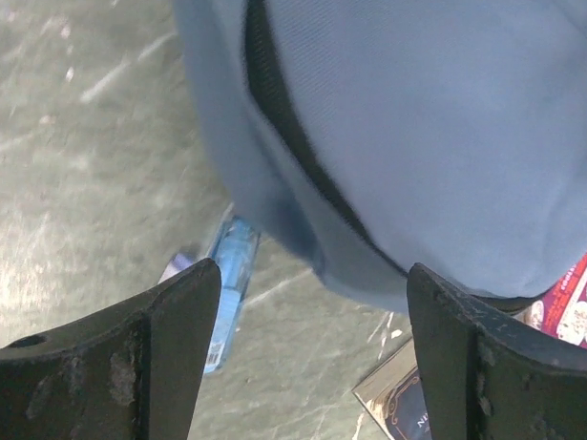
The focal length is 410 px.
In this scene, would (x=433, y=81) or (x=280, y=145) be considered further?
(x=433, y=81)

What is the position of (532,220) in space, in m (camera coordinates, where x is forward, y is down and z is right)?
(0.221, 0.000, 0.135)

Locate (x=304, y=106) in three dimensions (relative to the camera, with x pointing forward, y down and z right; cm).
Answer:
(13.2, -3.6, 0.4)

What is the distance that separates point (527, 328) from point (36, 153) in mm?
189

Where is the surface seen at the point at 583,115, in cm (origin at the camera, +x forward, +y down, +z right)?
(24.1, -6.5, 18.2)

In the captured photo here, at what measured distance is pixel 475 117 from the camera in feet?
0.689

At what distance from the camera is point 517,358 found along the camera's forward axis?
0.062 m

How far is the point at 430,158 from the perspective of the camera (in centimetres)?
20.0

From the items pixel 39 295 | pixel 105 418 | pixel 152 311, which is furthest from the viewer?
pixel 39 295

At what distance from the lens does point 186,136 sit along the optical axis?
197 millimetres

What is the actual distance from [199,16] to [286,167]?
95 mm

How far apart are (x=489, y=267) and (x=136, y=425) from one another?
0.178 m

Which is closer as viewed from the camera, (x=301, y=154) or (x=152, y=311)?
(x=152, y=311)

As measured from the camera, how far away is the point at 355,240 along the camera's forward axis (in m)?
0.142

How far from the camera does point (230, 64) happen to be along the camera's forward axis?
121 mm

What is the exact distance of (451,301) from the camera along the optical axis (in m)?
0.099

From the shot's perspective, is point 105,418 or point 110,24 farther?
point 110,24

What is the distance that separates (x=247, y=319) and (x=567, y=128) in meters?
0.223

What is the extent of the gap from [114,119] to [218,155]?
4.7 centimetres

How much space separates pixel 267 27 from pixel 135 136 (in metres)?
0.093

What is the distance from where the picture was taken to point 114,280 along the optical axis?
0.204m

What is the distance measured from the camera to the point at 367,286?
0.564ft

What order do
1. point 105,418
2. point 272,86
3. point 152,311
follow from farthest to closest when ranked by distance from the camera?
point 272,86
point 152,311
point 105,418
